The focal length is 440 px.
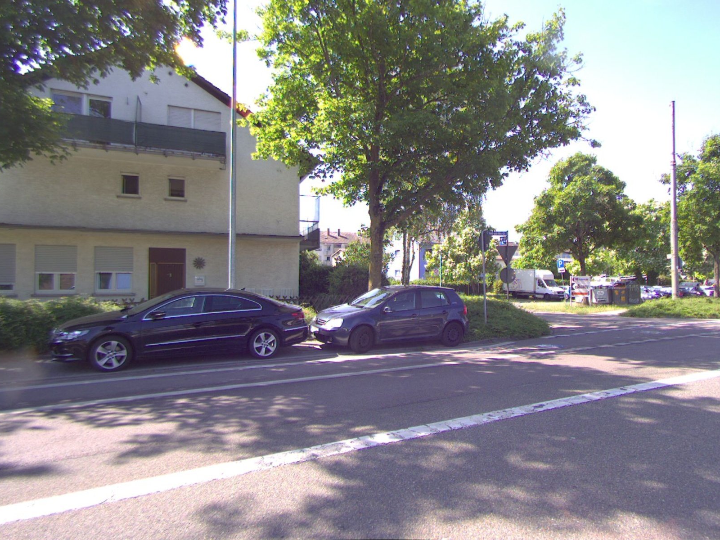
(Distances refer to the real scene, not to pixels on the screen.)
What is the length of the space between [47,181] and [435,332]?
14898 mm

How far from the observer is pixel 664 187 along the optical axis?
24363 millimetres

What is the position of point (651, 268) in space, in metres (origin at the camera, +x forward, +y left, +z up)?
(61.74, -42.29, 0.13)

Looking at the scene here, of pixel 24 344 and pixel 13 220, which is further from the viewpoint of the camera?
pixel 13 220

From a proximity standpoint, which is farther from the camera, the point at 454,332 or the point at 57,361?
the point at 454,332

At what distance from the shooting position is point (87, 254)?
16996 mm

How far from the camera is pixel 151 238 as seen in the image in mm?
17662

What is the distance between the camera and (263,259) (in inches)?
749

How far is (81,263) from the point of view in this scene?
55.6 feet

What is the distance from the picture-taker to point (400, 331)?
34.7 feet

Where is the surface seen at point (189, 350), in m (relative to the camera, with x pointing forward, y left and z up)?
(8.75, 3.26, -1.50)

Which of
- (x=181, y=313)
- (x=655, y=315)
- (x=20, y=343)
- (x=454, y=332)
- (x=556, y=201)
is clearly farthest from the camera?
(x=556, y=201)

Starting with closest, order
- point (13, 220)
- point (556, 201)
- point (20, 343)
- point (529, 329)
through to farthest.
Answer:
point (20, 343)
point (529, 329)
point (13, 220)
point (556, 201)

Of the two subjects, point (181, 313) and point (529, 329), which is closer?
point (181, 313)

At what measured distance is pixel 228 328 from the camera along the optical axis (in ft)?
29.5

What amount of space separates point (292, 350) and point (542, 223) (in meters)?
22.9

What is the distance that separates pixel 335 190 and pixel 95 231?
29.3 ft

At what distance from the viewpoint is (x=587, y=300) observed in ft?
95.7

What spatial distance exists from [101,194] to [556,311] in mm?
21027

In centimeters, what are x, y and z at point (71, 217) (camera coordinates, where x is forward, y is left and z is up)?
(1682, 1043, 182)

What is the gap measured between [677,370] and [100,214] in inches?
720

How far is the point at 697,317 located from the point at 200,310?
19360 mm

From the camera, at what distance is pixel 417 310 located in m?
10.8
